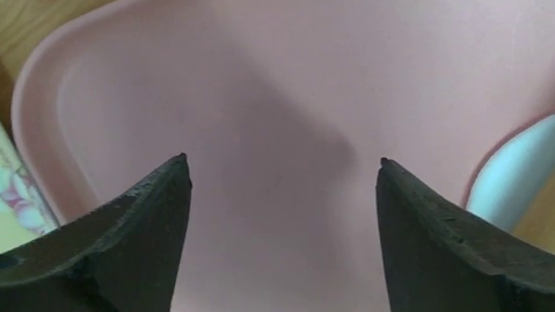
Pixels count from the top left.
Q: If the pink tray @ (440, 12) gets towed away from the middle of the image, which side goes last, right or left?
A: Left.
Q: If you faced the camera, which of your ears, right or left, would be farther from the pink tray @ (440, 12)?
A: Right.
